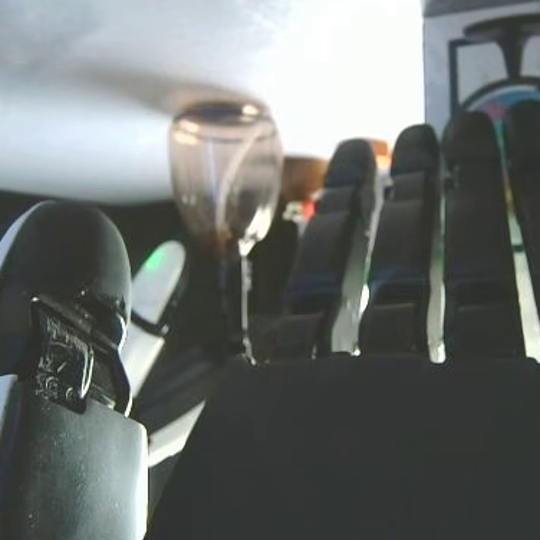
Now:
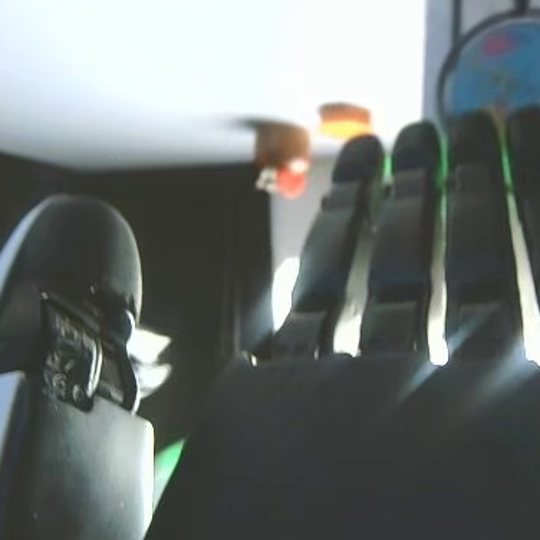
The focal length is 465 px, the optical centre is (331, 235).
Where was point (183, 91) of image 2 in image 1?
hidden
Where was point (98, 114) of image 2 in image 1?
[132, 157]
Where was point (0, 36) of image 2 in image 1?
[42, 104]
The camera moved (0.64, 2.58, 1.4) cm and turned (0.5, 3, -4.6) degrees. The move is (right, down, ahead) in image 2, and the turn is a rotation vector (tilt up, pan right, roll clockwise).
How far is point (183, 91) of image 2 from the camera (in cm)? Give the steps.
Same point in image 1: hidden, so can't triangulate
Depth ≈ 38.4 cm
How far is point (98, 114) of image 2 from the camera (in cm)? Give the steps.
Same point in image 1: (132, 157)
Lens distortion: small
With the camera's turn undone = (132, 157) rotated by (-0.5, -3, 4.6) degrees = (110, 142)
Parallax in y = 142 - 114 = 28 px
Pixels from centre = 142 - 235 = -93 px
Depth = (focal length × move down - pixels from centre × move ahead) / parallax = (465 × 2.58 - (-93) × 1.4) / 28 = (1199.7 - (-130.2)) / 28 = 1329.9 / 28 = 47.5 cm
